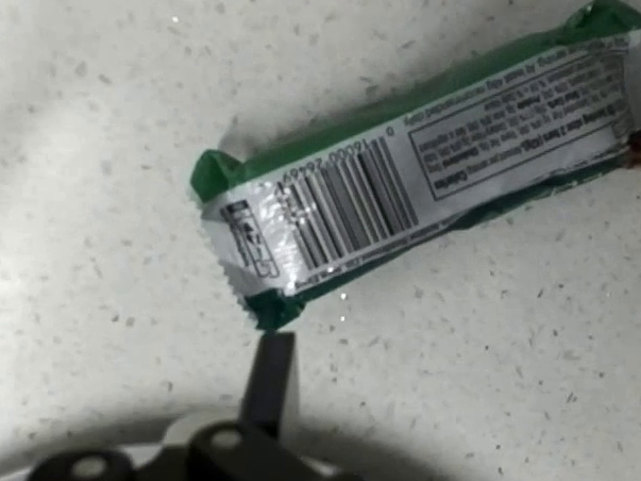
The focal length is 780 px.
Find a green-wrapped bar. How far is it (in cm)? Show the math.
Position in the image: (429, 158)
Endpoints: (212, 251), (630, 88)
Size in pixels = √((630 − 212)² + (251 − 88)²) = 449 px
Physical size ≈ 12.3 cm
Distance = focal length × physical size / size in pixels = 780 × 12.3 / 449 = 21.4 cm
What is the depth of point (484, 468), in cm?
25.7
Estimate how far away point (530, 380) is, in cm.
24.9
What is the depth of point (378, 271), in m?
0.235
